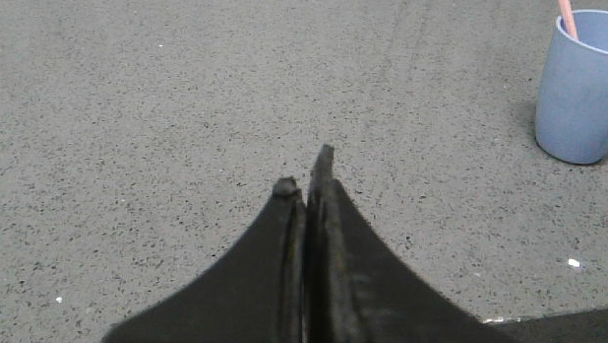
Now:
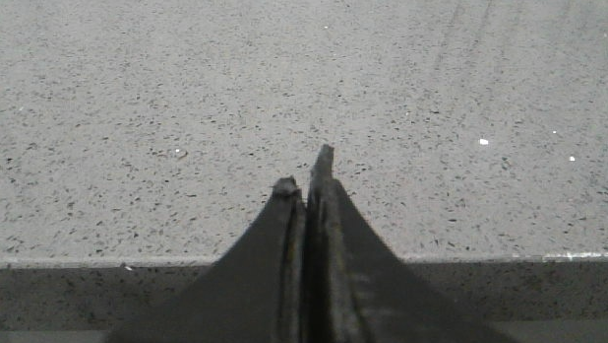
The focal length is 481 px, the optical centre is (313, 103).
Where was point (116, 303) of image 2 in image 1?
out of view
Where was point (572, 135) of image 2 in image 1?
[459, 206]
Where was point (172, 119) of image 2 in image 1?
[146, 222]
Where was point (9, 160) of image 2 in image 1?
[20, 280]
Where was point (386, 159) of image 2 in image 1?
hidden
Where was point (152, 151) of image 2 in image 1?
[133, 259]
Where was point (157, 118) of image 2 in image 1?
[133, 222]
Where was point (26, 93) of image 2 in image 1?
[19, 204]
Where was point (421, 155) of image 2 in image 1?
hidden
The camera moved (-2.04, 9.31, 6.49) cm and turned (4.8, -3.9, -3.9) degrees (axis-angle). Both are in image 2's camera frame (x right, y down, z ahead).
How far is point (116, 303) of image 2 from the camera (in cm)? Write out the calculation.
In image 1: out of view, so can't triangulate
Depth ≈ 18.7 cm
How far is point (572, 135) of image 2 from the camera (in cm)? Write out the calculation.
In image 1: (459, 206)
Lens distortion: small
Without the rotation = (459, 206) rotated by (-4.8, 3.9, 3.9) degrees = (490, 263)
Shift in y = 263 - 135 = 128 px
Pixels from centre = 263 - 103 = 160 px
Depth = (focal length * move down - pixels from centre * move ahead) / shift = (481 * 9.31 - 160 * 6.49) / 128 = (4478.11 - 1038.4) / 128 = 3439.71 / 128 = 26.9 cm
